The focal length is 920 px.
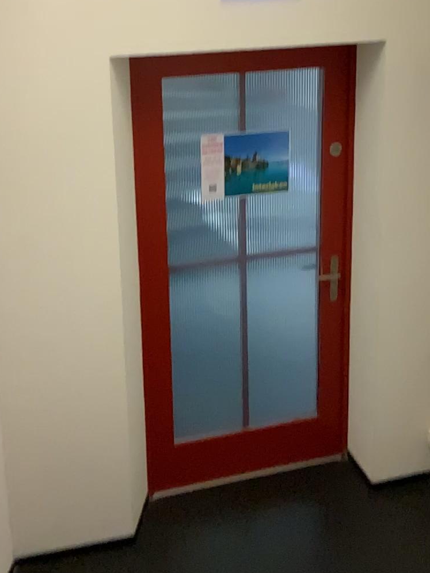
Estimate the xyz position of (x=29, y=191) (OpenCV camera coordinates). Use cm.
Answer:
(-70, -36, 344)

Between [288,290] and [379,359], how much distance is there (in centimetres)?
54

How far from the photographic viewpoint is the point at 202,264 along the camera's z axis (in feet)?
13.9

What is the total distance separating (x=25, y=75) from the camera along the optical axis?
328 centimetres

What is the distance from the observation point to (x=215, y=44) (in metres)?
3.43

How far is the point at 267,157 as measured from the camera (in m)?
4.05

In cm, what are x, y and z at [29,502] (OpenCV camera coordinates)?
(-75, 87, 386)

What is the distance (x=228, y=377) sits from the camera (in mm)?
4387

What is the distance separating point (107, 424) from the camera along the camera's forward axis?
3.95 meters

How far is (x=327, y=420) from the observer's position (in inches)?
180

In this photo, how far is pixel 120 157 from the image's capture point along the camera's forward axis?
12.3 feet

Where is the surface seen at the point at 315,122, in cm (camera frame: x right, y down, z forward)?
(46, -75, 414)

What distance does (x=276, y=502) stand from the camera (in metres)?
4.37
